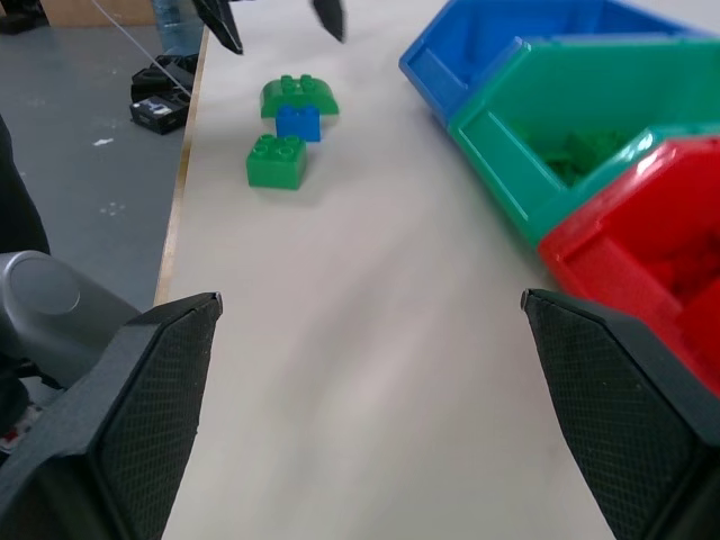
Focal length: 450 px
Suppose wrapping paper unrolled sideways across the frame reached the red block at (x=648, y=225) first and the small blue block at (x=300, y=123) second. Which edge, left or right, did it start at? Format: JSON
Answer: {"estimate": "right"}
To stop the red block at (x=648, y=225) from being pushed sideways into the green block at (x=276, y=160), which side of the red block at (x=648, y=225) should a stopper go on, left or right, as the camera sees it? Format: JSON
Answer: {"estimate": "left"}
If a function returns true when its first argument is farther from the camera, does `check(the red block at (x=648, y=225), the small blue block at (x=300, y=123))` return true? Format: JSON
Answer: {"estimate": "no"}
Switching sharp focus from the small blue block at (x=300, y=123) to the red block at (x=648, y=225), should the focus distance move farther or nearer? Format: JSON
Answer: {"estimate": "nearer"}
